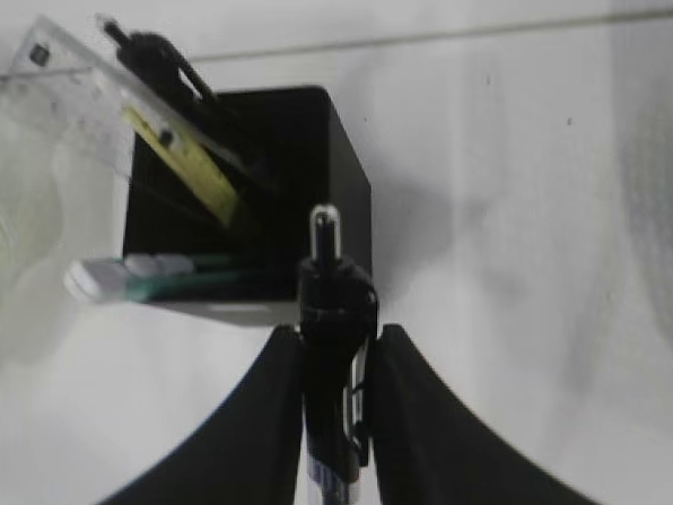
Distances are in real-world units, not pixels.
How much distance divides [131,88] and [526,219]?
0.186m

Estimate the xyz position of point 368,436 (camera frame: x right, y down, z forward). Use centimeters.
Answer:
(0.7, 3.8, 11.8)

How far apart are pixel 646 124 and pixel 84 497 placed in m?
0.334

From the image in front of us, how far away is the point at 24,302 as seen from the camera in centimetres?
32.3

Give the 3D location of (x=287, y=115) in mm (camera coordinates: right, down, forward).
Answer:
(-18, -50, 200)

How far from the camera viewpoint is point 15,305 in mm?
324

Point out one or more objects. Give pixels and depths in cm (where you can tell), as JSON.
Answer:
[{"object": "clear ruler", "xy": [72, 89]}, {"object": "black pen holder", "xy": [325, 163], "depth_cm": 18.7}, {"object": "green-white stick", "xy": [133, 277], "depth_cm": 18.2}]

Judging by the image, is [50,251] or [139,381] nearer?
[139,381]

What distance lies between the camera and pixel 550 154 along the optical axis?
27.1cm

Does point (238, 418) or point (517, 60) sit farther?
point (517, 60)

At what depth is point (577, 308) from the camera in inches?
10.11

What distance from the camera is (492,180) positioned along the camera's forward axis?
27.6 centimetres

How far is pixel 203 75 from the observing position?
323 millimetres

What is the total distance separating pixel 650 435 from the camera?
0.790 feet

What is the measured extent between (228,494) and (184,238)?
0.545 feet

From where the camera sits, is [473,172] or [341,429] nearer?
[341,429]

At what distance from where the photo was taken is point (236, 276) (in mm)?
223

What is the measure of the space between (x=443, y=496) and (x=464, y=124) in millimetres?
245
